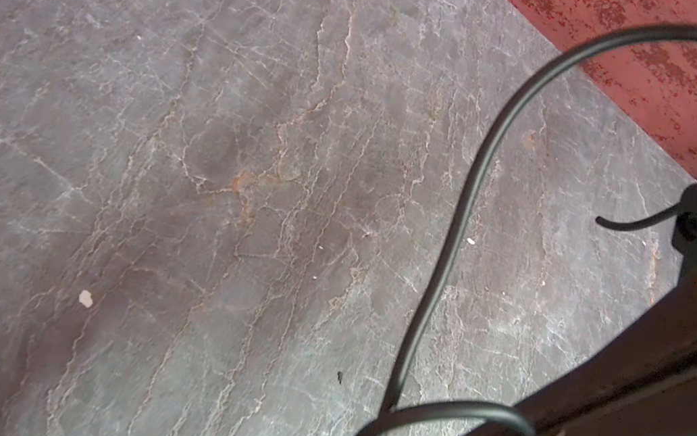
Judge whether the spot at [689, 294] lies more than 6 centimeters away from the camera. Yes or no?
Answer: Yes
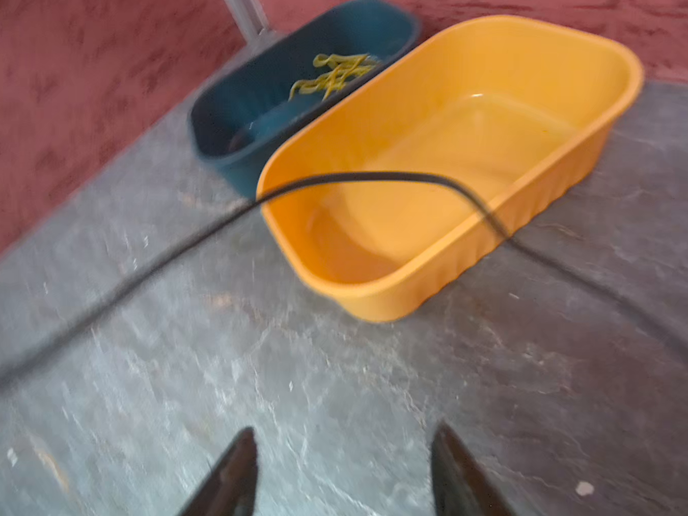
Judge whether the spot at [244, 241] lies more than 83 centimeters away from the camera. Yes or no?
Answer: No
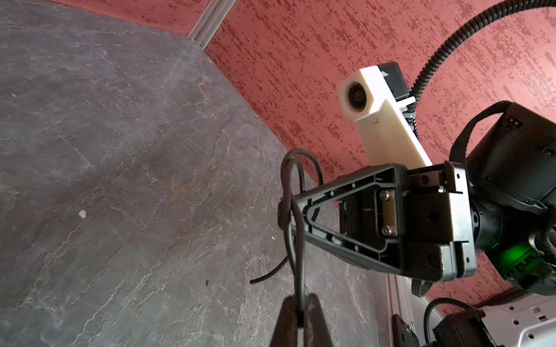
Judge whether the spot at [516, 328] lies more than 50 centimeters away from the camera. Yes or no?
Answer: No
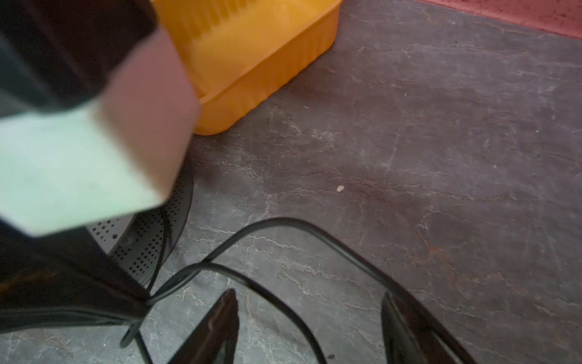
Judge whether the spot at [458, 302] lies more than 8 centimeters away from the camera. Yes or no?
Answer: Yes
